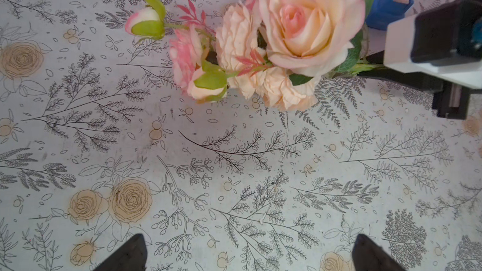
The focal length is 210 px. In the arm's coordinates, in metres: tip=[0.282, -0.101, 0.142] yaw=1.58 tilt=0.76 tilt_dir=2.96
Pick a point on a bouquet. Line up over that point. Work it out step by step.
Bouquet: at (279, 43)
Going straight down, the gripper lands at: (229, 211)
Gap right in the picture ≈ 0.022 m
Gap up in the picture ≈ 0.113 m
Picture right, in the arm's axes = (cos(yaw), sin(yaw)) = (cos(1.58), sin(1.58)) = (-0.009, 1.000)
Picture up, in the arm's axes = (-sin(yaw), cos(yaw)) = (-1.000, -0.009)
Move = gap right · picture right + gap up · picture up = 0.022 · (-0.009, 1.000) + 0.113 · (-1.000, -0.009) = (-0.113, 0.021) m
Target = tip + move = (0.282, -0.101) + (-0.113, 0.021) = (0.169, -0.080) m
Distance to move = √((-0.113)² + 0.021²) = 0.115 m
Lined up to begin with (within 0.02 m)? 0.115 ≥ 0.02, so no
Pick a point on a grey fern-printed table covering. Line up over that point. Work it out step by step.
Grey fern-printed table covering: at (95, 158)
Going straight down, the gripper lands at: (229, 211)
Gap right in the picture ≈ -0.134 m
Gap up in the picture ≈ 0.048 m
Picture right, in the arm's axes = (cos(yaw), sin(yaw)) = (cos(1.58), sin(1.58)) = (-0.009, 1.000)
Picture up, in the arm's axes = (-sin(yaw), cos(yaw)) = (-1.000, -0.009)
Move = gap right · picture right + gap up · picture up = -0.134 · (-0.009, 1.000) + 0.048 · (-1.000, -0.009) = (-0.047, -0.134) m
Target = tip + move = (0.282, -0.101) + (-0.047, -0.134) = (0.235, -0.235) m
Distance to move = √((-0.047)² + (-0.134)²) = 0.142 m
Lined up to begin with (within 0.02 m)? 0.142 ≥ 0.02, so no
